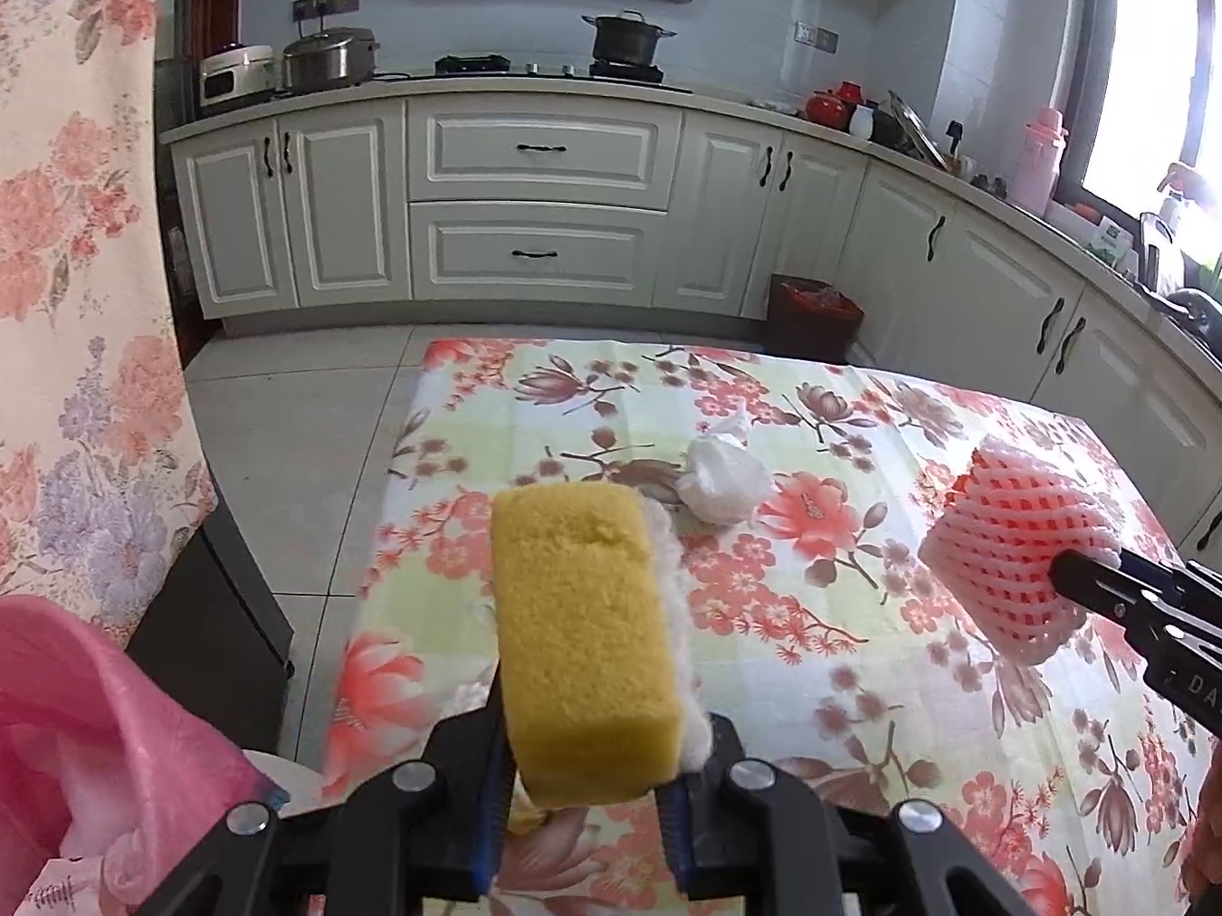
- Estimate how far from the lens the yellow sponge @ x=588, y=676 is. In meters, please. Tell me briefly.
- Measured from the camera, the yellow sponge @ x=588, y=676 is 0.075 metres away.
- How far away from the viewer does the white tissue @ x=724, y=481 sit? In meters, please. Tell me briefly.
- The distance between the lens and the white tissue @ x=724, y=481 is 0.279 metres.
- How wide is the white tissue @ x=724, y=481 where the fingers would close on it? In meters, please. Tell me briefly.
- The breadth of the white tissue @ x=724, y=481 is about 0.045 metres.
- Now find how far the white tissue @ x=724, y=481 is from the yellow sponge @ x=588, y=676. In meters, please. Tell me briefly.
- Measured in 3D, the distance from the yellow sponge @ x=588, y=676 to the white tissue @ x=724, y=481 is 0.221 metres.
